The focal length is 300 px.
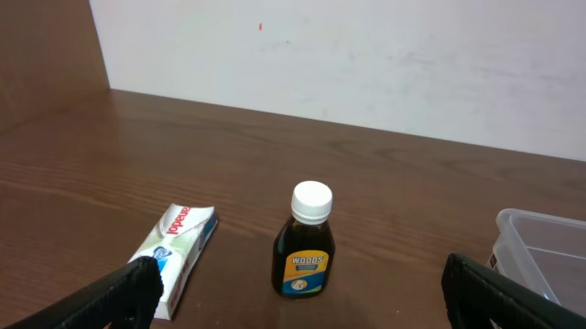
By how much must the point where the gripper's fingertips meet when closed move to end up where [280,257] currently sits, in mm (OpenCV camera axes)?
(-12, 41, 145)

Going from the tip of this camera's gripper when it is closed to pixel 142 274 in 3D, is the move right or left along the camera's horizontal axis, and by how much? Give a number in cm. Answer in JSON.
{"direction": "left", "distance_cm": 4.2}

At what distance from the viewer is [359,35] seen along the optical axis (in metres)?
0.518

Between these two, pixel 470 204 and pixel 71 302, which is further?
pixel 470 204

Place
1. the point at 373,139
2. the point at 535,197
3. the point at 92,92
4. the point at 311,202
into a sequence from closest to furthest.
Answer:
the point at 311,202
the point at 535,197
the point at 373,139
the point at 92,92

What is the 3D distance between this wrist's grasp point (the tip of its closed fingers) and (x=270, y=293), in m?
0.195

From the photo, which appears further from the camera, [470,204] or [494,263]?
[470,204]

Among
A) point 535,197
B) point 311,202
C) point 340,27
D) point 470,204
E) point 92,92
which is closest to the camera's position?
point 311,202

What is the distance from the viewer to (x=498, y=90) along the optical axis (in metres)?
0.521

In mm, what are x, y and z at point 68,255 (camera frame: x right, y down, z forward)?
(-221, 87, 285)

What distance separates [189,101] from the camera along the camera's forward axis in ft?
2.100

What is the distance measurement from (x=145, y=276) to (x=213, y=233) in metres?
0.249

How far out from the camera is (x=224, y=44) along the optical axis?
1.870ft

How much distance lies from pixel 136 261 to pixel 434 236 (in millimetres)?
345

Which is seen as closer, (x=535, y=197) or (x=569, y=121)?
(x=535, y=197)

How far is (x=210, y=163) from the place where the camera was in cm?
44.5

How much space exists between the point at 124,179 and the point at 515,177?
0.599 meters

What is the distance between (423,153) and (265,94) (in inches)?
12.73

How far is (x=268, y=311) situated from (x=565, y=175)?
564 millimetres

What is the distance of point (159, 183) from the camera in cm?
39.4

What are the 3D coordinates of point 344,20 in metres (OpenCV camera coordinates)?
(0.084, -0.250, 0.510)

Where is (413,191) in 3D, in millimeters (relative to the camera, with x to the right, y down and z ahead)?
(169, 38, 428)

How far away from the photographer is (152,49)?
60.3cm

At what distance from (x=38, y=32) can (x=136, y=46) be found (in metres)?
0.153

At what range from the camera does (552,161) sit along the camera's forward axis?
21.70 inches

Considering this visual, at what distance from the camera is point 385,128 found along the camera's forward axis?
1.956 ft

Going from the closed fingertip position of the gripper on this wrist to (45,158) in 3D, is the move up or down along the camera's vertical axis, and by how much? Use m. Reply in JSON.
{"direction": "up", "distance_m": 0.043}
